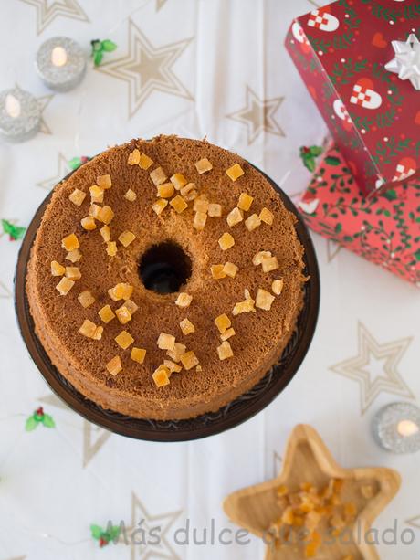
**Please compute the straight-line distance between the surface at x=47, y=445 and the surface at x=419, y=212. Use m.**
0.348 meters

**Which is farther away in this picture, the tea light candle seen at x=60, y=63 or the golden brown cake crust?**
the tea light candle

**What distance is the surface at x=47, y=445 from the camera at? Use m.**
0.767 meters

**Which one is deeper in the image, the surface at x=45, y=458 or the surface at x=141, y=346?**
the surface at x=45, y=458

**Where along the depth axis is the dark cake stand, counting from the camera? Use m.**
0.683 meters

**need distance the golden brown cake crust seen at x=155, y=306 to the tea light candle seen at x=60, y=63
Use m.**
0.251 meters

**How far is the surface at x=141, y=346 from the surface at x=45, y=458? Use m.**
0.180 meters

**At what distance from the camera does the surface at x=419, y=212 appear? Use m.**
0.770 meters

